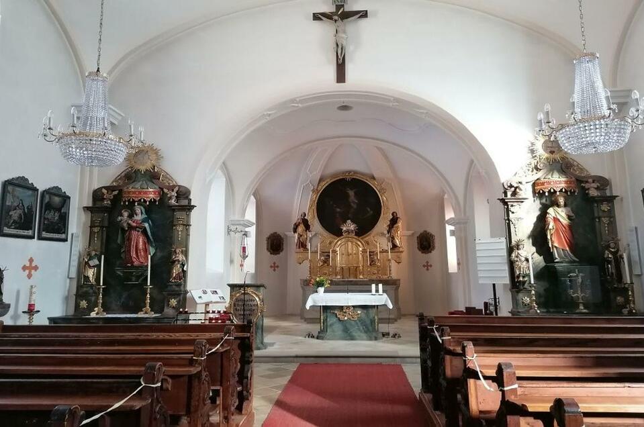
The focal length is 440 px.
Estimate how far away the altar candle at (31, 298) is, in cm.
612.1
